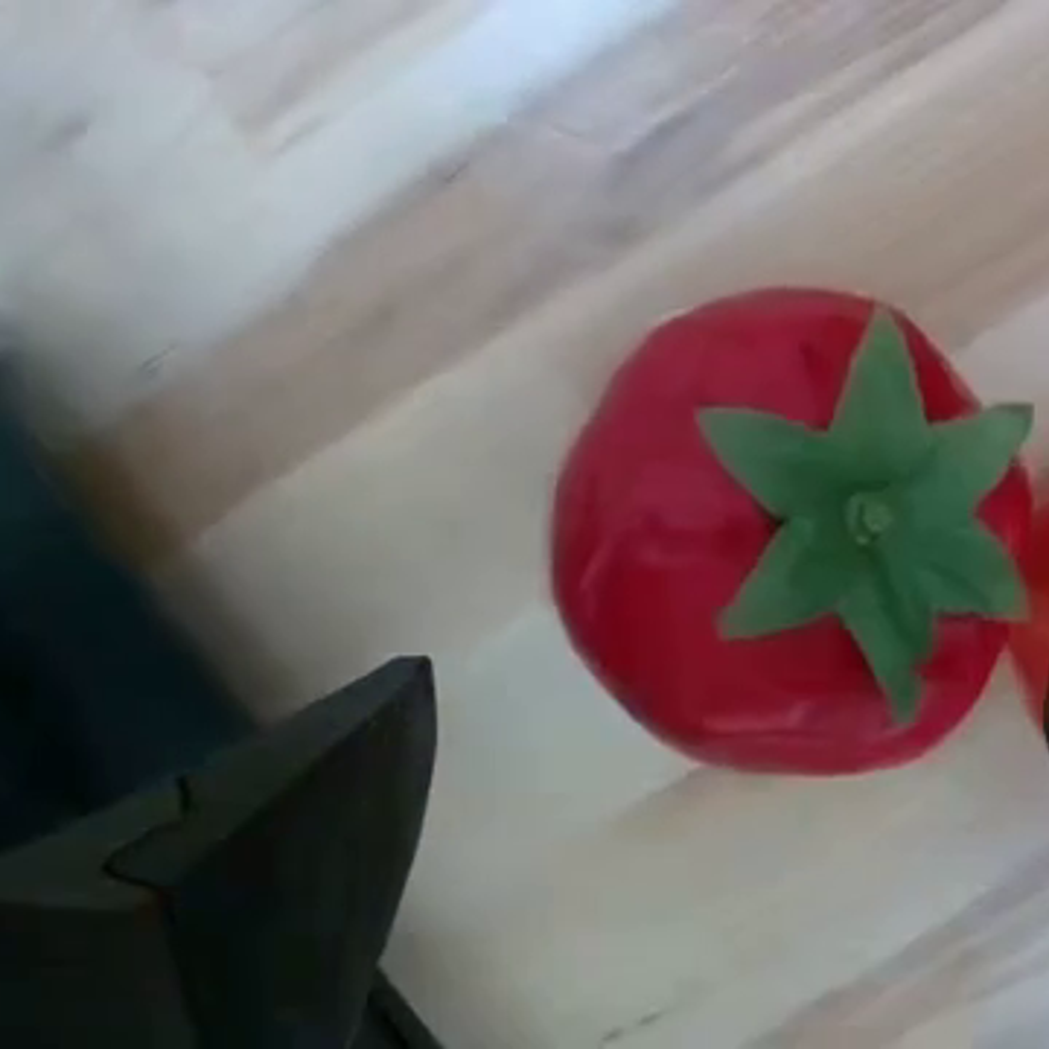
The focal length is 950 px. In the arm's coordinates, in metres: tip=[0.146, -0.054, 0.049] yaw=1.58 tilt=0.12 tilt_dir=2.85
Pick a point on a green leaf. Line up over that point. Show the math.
Green leaf: at (811, 563)
Spot straight below the gripper: (733, 666)
Offset right in the image ~ 0.009 m
Offset up in the image ~ 0.014 m
Image right, in the arm's axes = (cos(yaw), sin(yaw)) = (cos(1.58), sin(1.58)) = (-0.009, 1.000)
Image up, in the arm's axes = (-sin(yaw), cos(yaw)) = (-1.000, -0.009)
Move = offset right * image right + offset up * image up = 0.009 * (-0.009, 1.000) + 0.014 * (-1.000, -0.009) = (-0.014, 0.009) m
Target = tip + move = (0.146, -0.054) + (-0.014, 0.009) = (0.132, -0.045) m
Distance to move = sqrt((-0.014)**2 + 0.009**2) = 0.017 m
Lined up before the move (within 0.02 m)? 0.017 < 0.02, so yes
